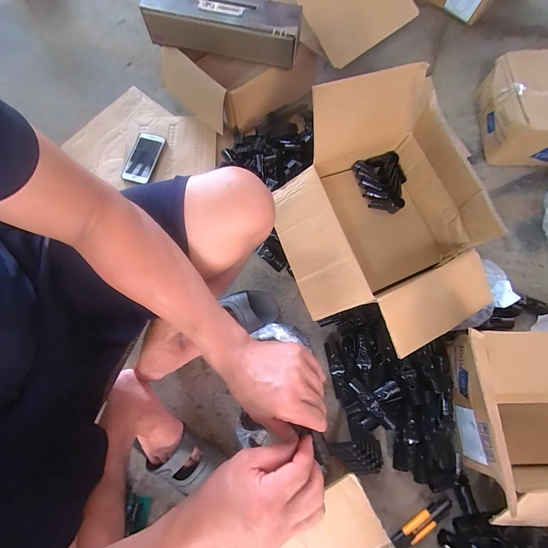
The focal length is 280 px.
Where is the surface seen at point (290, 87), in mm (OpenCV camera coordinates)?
(48, -558, 840)

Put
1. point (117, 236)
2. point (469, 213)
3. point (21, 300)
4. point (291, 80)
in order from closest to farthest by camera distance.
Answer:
point (117, 236), point (21, 300), point (469, 213), point (291, 80)

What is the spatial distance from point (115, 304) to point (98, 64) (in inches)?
43.00

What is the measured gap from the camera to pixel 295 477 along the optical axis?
27.7 cm

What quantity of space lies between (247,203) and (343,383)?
483 millimetres

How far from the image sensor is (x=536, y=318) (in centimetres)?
74.5

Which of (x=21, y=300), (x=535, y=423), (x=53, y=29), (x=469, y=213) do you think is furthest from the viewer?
(x=53, y=29)

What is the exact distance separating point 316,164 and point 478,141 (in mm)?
683

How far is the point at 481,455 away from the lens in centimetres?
56.5

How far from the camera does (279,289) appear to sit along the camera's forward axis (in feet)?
2.419

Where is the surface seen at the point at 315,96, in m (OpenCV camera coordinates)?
(0.077, -0.327, 0.518)

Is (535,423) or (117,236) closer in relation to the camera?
(117,236)

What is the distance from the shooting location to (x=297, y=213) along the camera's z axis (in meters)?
0.606

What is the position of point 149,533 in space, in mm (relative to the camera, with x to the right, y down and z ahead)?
(-120, 251, 271)

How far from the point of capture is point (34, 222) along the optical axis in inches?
10.94

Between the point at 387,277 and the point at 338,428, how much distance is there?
0.373 metres

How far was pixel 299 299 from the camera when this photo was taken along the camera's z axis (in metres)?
0.729

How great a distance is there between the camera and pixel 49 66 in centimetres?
97.0

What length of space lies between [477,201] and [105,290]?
2.231 feet

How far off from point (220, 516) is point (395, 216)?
681 millimetres

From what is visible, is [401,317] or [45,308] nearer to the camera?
[45,308]

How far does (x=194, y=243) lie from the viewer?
38.0cm
